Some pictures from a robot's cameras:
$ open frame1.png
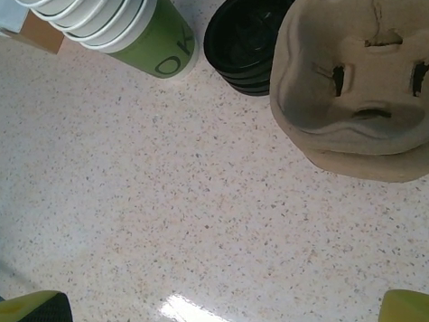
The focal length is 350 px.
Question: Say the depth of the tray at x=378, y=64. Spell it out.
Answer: twenty-three centimetres

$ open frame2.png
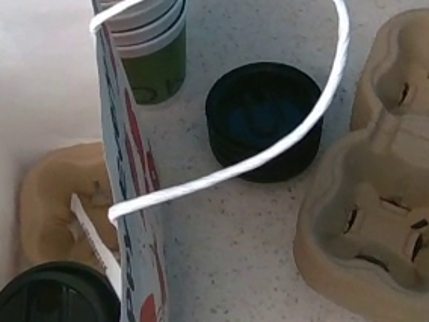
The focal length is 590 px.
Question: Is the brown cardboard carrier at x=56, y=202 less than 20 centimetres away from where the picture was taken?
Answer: no

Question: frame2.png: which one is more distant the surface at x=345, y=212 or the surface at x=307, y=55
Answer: the surface at x=307, y=55

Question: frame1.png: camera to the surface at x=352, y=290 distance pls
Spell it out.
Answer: twenty-eight centimetres

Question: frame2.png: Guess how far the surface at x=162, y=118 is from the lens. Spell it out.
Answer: fifty-two centimetres

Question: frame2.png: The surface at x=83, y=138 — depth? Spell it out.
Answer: forty-five centimetres

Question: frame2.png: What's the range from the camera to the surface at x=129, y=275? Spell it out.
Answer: twenty-one centimetres

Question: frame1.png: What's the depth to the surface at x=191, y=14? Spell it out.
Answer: forty-one centimetres

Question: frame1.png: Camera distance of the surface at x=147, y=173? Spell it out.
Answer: forty centimetres

